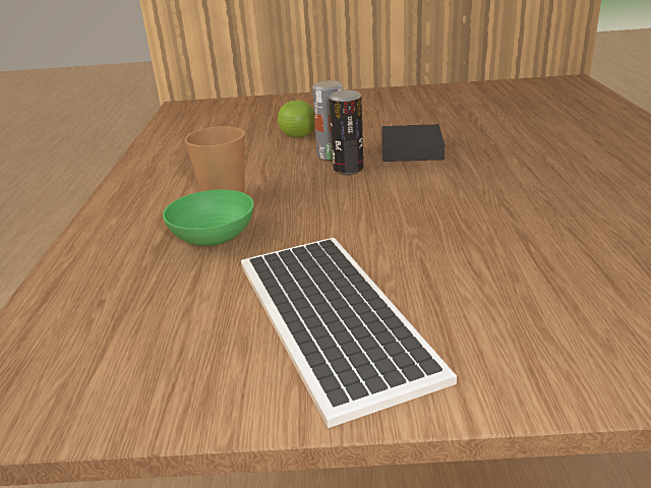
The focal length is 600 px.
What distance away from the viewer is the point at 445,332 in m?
0.630

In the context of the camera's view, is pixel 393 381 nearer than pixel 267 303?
Yes

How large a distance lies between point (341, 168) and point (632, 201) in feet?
1.470

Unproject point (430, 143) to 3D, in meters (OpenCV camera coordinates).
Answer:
(0.184, -0.175, 1.041)

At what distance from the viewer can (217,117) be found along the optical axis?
1.359m

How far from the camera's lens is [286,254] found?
76.1cm

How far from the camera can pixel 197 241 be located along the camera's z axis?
2.609ft

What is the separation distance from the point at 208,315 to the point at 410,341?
23.7cm

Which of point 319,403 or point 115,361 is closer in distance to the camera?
point 319,403

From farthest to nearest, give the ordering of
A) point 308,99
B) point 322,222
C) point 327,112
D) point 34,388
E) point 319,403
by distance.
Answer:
1. point 308,99
2. point 327,112
3. point 322,222
4. point 34,388
5. point 319,403

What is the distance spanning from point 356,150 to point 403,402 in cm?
54.3

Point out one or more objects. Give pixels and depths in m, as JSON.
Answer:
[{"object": "bowl", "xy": [208, 216], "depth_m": 0.884}, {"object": "keyboard", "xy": [343, 331], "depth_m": 0.615}, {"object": "cup", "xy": [219, 159], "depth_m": 0.878}, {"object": "can", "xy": [347, 131], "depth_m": 0.975}]

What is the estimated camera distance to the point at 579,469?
4.212ft

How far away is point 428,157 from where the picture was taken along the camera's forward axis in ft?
3.446

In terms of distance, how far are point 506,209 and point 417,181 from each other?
16.5 cm

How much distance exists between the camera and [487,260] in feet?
2.461

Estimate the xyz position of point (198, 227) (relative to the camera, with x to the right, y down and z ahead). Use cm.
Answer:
(-18.5, -2.5, 87.1)

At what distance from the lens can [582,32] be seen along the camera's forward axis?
143.9 centimetres
